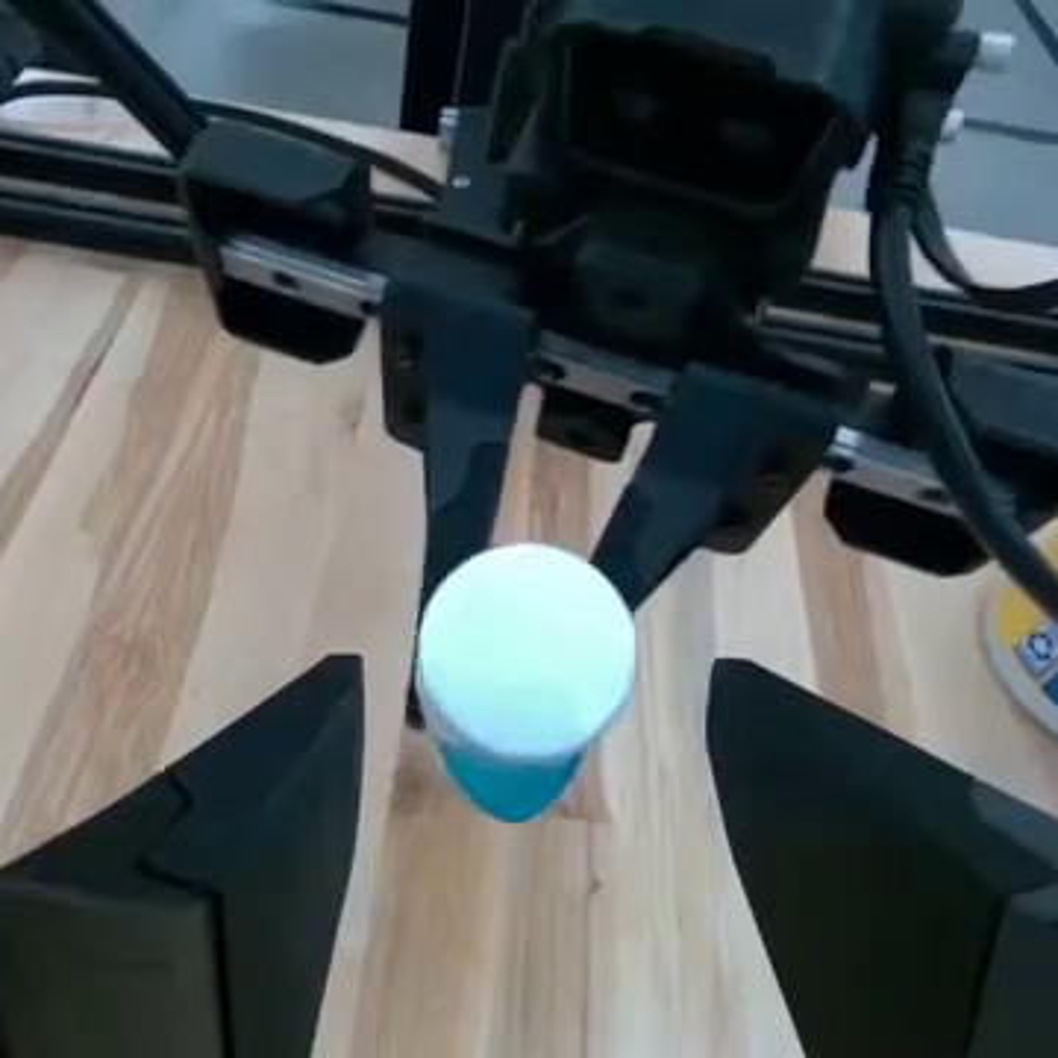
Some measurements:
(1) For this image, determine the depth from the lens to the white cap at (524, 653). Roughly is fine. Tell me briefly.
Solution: Depth: 10 centimeters.
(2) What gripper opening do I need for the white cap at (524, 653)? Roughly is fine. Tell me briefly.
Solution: The white cap at (524, 653): about 2 centimeters.
